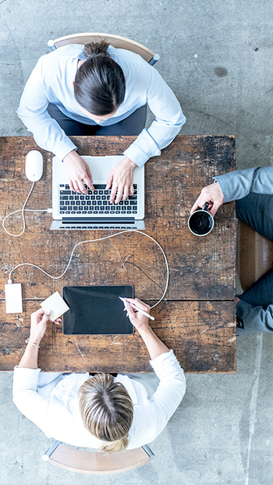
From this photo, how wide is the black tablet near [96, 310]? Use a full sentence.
Side to side, the width of the black tablet near [96, 310] is about 0.7 feet.
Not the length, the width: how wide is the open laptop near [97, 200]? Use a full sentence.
Measured across, the open laptop near [97, 200] comes to 1.0 feet.
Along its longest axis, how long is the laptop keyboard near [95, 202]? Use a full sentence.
The longest visible dimension of the laptop keyboard near [95, 202] is 0.9 feet.
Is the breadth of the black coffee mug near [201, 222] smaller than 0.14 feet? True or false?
False
